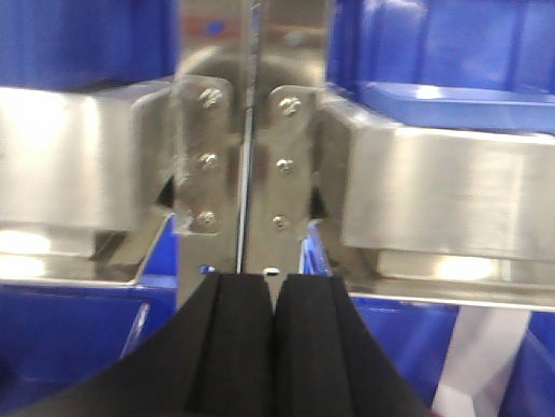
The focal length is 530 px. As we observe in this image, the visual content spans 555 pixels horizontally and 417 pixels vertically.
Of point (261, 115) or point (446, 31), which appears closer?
point (261, 115)

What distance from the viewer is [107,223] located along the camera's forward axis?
26.8 cm

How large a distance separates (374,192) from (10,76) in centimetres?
27.8

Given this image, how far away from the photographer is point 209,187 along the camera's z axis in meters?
0.359

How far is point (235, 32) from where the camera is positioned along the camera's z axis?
13.59 inches

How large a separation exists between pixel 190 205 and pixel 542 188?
0.688ft

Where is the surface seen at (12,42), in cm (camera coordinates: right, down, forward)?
(-19.2, -12.0, 38.0)

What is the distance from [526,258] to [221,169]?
0.191 meters

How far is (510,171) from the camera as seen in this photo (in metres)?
0.271

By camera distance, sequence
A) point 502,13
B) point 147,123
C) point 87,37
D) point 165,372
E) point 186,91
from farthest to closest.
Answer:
point 502,13 > point 87,37 > point 186,91 > point 147,123 > point 165,372

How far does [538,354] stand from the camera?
87.7 centimetres

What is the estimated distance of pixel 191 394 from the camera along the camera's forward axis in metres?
0.072

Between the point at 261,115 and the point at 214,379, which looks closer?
the point at 214,379

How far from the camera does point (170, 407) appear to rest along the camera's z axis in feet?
0.222

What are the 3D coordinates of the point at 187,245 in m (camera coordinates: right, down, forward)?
(-0.061, 0.025, 0.361)

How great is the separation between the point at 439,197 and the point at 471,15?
574 mm

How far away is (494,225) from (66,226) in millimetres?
218

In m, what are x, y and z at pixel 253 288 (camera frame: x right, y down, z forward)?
(-0.005, 0.017, 0.110)

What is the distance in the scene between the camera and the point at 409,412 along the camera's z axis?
74mm

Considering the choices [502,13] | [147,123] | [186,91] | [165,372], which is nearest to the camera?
[165,372]

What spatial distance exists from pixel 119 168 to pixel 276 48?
14.4 centimetres

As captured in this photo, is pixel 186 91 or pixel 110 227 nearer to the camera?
pixel 110 227

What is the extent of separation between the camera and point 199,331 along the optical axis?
90 mm
